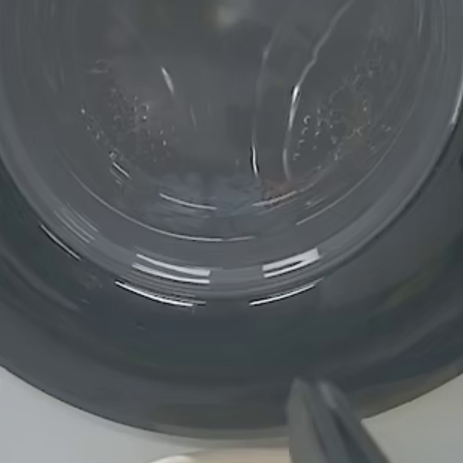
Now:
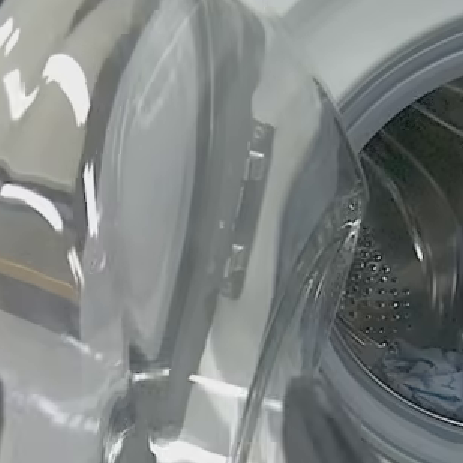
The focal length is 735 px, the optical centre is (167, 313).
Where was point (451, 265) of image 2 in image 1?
[203, 89]
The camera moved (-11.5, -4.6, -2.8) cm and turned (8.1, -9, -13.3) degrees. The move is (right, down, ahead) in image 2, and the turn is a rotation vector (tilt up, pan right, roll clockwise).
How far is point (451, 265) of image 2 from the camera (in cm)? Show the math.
Same point in image 1: (203, 89)
Lens distortion: small
Corrected for the turn = (203, 89) rotated by (-8.1, 9, 13.3) degrees = (356, 221)
Disparity in x = 356 − 451 = -95 px
Pixels from centre = 356 − 167 = 189 px
Depth = (focal length × move right − pixels from centre × move ahead) / disparity = (735 × (-11.5) − 189 × (-2.8)) / (-95) = (-8452.5 − (-529.2)) / (-95) = -7923.3 / (-95) = 83.4 cm
